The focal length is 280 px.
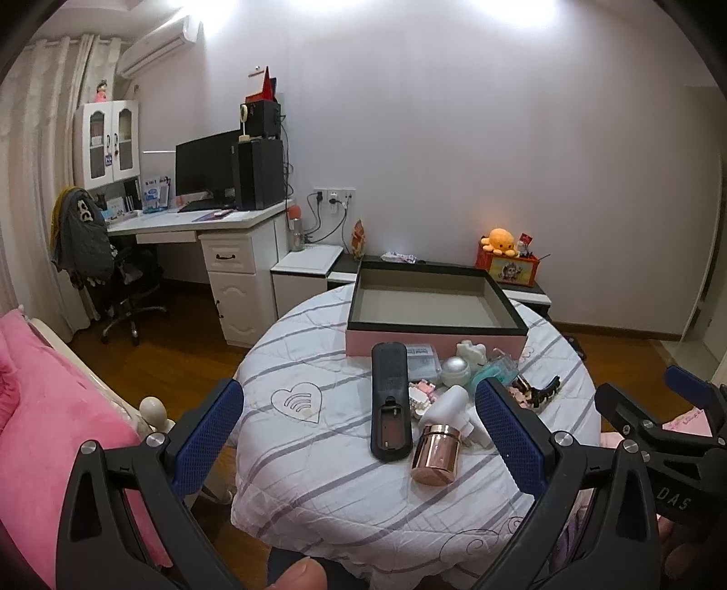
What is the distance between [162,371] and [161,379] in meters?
0.065

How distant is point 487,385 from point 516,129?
1.676 m

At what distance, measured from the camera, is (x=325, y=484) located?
23.3cm

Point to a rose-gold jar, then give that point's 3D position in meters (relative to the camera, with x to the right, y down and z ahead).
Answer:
(435, 454), at (0.075, 0.148, 0.230)

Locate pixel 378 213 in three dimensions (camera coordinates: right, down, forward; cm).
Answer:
(12.6, -49.3, 155.7)

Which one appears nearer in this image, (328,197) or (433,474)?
(433,474)

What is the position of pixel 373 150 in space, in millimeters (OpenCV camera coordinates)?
(90, -815, 1391)

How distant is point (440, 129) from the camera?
1267 millimetres

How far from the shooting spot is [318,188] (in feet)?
5.066

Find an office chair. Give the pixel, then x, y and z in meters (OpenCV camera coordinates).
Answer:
[122,290], at (-1.504, -0.052, 1.330)

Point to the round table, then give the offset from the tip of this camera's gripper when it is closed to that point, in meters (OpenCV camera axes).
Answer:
(317, 459), offset (-0.041, 0.135, 0.129)

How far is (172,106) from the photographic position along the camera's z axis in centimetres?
136.9

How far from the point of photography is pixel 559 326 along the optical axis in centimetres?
163.7

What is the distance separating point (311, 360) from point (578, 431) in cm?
39.9

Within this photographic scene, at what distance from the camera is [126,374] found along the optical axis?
1.178 meters

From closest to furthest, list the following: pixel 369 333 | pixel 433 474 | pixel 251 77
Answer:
pixel 433 474, pixel 369 333, pixel 251 77

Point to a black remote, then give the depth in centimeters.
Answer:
(390,400), 30.1 centimeters

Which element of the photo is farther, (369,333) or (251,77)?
(251,77)

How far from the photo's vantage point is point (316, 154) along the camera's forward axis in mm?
1446

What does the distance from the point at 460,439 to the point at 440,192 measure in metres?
1.444

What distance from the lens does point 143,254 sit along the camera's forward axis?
1451 mm

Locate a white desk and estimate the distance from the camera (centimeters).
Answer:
(218,226), 115.6 centimeters
